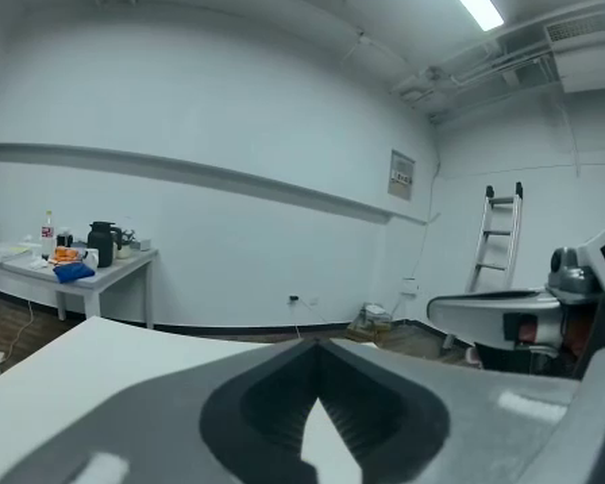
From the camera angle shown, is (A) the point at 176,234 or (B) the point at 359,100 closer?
(A) the point at 176,234

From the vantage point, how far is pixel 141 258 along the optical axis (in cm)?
112.4

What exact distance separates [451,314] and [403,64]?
243.2 centimetres

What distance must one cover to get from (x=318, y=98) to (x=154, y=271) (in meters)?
2.040

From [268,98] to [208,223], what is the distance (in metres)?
1.153

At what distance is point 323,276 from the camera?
1996 millimetres

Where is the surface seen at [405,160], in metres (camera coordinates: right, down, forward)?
(1.177, -0.939, 2.070)

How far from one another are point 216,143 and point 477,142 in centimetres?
276.5

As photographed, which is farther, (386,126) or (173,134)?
(386,126)

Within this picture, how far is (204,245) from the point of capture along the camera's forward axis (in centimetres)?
156.8

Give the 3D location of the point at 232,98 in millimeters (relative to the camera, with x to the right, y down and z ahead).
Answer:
(-571, -1148, 1393)

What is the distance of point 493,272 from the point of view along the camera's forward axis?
1.640 meters

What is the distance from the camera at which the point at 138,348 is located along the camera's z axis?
35.7cm

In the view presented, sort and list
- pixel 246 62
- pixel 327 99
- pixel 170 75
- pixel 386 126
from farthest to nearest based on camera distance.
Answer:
pixel 386 126, pixel 327 99, pixel 246 62, pixel 170 75

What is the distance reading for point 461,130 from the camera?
1941mm

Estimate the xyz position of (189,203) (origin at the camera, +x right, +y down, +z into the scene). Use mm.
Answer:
(-888, -298, 1487)

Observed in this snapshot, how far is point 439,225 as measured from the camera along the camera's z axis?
2.223 m

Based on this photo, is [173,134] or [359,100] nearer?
[173,134]

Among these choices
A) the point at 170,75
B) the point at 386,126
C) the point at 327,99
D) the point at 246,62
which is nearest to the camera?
the point at 170,75

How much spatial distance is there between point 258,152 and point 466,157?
236.8 cm

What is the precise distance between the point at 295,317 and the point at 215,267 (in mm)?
894

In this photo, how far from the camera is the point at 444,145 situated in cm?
216.8

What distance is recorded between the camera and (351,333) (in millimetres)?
1728
